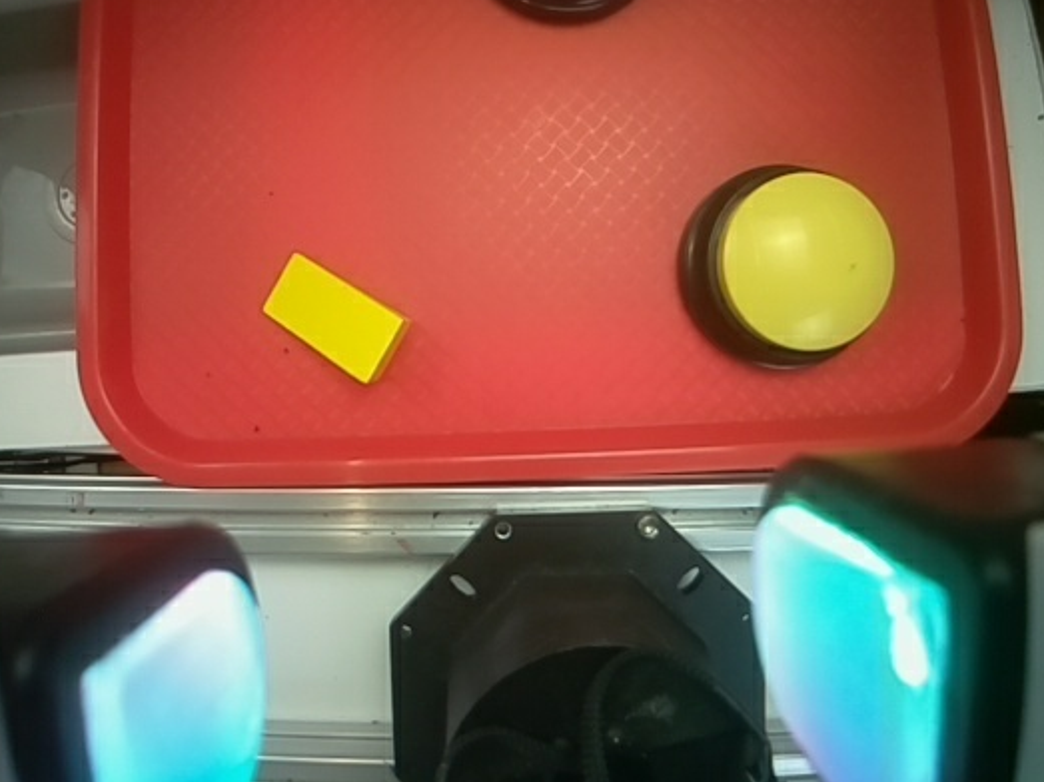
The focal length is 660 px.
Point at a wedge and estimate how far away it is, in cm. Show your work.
Pixel: (336, 316)
Opposite edges: (315, 349), (354, 286)
Size in pixels = √((354 - 315)² + (349 - 286)²) = 74 px
True size ≈ 3.6 cm
Depth = focal length · true size / size in pixels = 660 · 3.6 / 74 = 32.1 cm
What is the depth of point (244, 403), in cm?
33.0
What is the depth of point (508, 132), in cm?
34.0
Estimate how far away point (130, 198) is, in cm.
33.6
